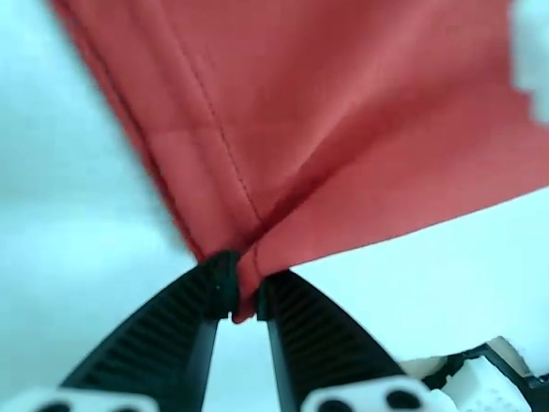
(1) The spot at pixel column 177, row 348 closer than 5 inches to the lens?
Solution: yep
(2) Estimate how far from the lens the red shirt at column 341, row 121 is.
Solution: 4.8 inches
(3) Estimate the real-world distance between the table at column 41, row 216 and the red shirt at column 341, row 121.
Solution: 3.9 inches
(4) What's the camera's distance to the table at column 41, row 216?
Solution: 5.3 inches
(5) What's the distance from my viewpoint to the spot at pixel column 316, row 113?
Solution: 4.7 inches
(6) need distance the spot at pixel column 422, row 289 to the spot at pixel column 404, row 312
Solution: 0.6 inches
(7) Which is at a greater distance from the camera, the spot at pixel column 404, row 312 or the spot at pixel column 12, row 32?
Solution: the spot at pixel column 404, row 312
